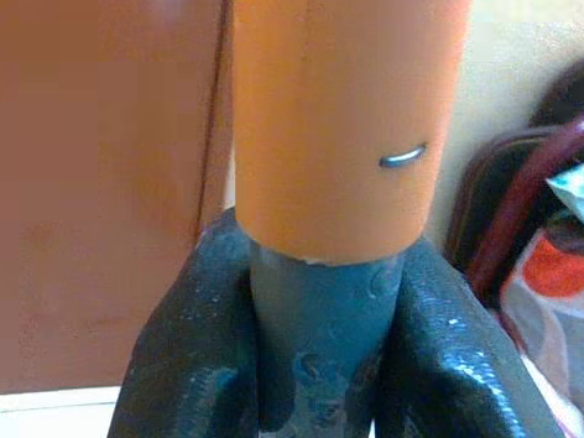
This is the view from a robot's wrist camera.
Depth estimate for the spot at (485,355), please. Looks like 0.063 metres.
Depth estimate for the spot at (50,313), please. Looks like 0.869 metres.
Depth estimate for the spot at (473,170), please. Looks like 0.891 metres.
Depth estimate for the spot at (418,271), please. Looks like 0.072 metres.
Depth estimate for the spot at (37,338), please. Looks like 0.892 metres.
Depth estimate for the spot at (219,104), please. Looks like 0.750 metres.
